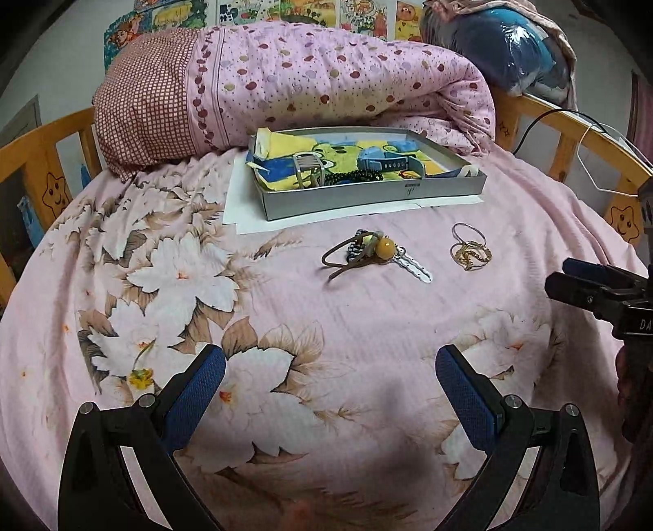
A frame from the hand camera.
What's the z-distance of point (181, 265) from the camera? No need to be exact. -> Its depth is about 21 centimetres.
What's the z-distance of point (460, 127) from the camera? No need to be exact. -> Its depth is about 47 centimetres.
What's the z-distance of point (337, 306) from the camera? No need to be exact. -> Its depth is about 18 centimetres.
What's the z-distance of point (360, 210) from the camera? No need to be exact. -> Its depth is about 29 centimetres.
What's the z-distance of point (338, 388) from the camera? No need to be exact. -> Its depth is about 14 centimetres.
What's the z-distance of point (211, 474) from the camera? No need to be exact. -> Its depth is about 9 centimetres.
